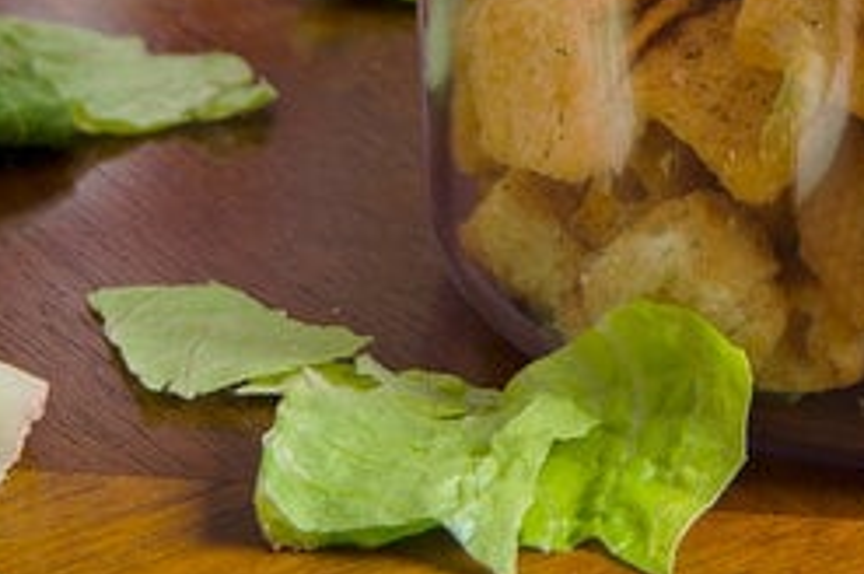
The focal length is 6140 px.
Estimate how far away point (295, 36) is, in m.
0.81
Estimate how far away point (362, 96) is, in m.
0.79
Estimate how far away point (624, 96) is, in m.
0.69
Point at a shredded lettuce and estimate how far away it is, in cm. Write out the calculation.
Position in the image: (463, 439)
Endpoints: (127, 362), (743, 460)
Apparent size = √((743 - 127)² + (460 - 362)²) = 624 px
Physical size ≈ 7.0 cm
Distance from the camera = focal length × physical size / apparent size = 6140 × 7.0 / 624 = 68.9 cm
